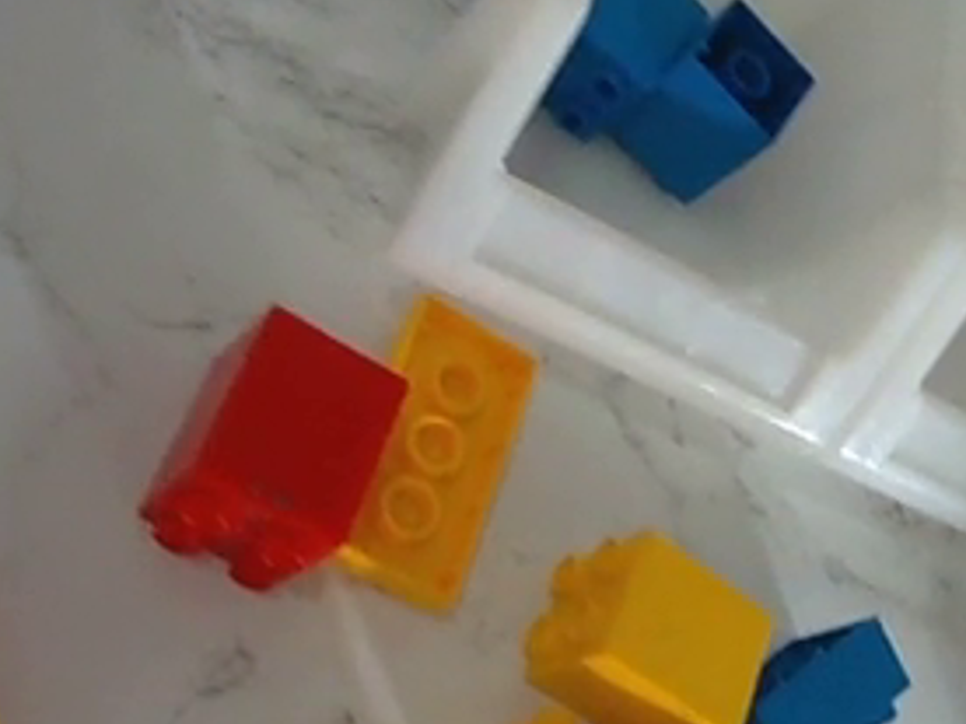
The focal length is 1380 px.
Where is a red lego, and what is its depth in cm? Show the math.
Position in the image: (271, 463)
Edge pixels: (224, 557), (337, 341)
Apparent span = √((337 - 224)² + (557 - 341)²) = 244 px
Real span ≈ 4.7 cm
Distance = focal length × real span / apparent span = 1380 × 4.7 / 244 = 26.6 cm
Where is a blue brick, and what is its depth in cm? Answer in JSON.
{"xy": [642, 26], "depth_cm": 34.9}
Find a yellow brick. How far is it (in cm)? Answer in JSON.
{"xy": [652, 641], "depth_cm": 28.8}
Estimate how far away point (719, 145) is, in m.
0.356
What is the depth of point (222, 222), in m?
0.296
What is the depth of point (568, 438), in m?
0.333
